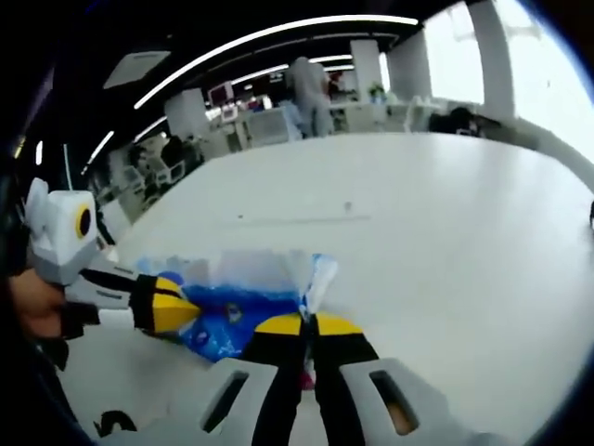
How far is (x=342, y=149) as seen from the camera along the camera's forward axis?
590 mm

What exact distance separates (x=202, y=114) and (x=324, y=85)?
13.907 feet

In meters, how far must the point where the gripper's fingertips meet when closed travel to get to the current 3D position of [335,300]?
0.07

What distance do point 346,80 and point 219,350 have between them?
19.505ft

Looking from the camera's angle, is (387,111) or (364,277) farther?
(387,111)

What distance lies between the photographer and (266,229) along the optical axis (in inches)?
12.37

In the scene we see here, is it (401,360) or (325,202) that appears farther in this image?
(325,202)

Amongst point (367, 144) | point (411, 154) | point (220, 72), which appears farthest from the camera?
point (220, 72)

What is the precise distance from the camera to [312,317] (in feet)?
0.35

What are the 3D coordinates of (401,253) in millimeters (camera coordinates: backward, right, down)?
(-222, 118, 33)

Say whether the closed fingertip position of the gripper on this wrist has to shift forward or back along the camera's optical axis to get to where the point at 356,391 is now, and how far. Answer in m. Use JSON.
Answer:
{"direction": "back", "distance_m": 0.083}

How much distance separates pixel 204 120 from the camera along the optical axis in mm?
4493

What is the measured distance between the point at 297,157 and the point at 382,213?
0.39m

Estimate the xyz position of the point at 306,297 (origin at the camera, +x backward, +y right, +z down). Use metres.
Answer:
(-0.115, 0.000, 0.043)

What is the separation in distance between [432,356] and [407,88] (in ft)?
18.21

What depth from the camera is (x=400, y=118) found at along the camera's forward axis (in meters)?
2.42

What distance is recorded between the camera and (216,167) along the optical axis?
0.75m

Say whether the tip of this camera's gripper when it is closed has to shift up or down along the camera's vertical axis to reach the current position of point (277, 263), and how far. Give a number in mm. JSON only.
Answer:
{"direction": "up", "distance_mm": 29}

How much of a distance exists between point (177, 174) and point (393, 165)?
316.7 cm

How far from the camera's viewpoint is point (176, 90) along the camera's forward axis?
3666 mm

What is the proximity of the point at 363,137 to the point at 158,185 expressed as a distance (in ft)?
11.06

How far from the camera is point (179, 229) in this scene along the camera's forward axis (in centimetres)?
38.2

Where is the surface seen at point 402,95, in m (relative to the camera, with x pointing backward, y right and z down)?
(-3.943, 2.573, -3.515)

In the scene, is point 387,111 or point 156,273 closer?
point 156,273

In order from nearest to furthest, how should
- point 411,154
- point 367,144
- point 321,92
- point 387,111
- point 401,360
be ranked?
1. point 401,360
2. point 411,154
3. point 367,144
4. point 321,92
5. point 387,111

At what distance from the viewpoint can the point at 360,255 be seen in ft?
0.77

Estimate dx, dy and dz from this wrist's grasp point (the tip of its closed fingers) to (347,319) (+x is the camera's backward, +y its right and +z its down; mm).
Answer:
(-45, 29, 34)
